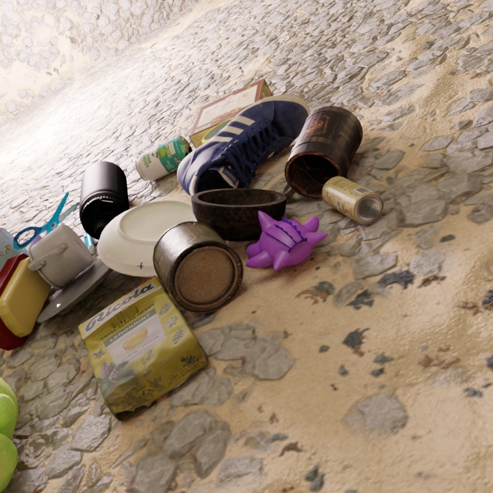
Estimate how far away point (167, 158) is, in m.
1.141
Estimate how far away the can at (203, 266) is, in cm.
74.1
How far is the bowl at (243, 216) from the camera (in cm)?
80.9
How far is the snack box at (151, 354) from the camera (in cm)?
71.8
